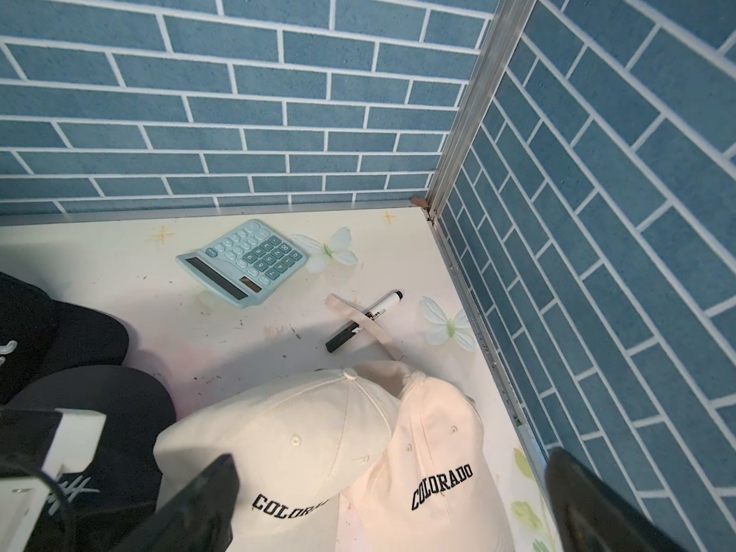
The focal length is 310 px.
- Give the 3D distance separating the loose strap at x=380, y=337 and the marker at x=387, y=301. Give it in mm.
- approx. 64 mm
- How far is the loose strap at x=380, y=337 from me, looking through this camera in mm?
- approx. 474 mm
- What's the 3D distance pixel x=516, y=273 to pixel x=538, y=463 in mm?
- approx. 268 mm
